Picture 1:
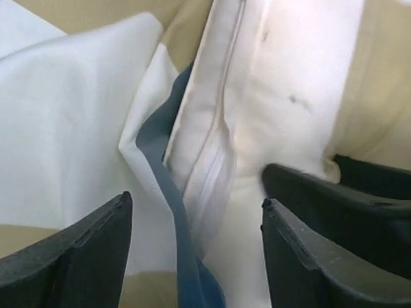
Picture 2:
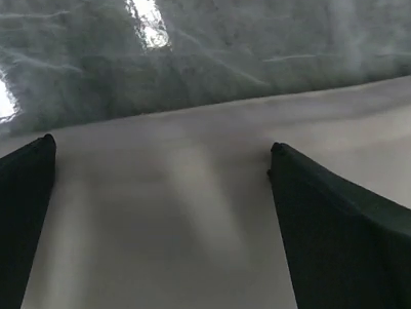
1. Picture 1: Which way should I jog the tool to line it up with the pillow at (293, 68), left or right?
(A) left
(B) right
B
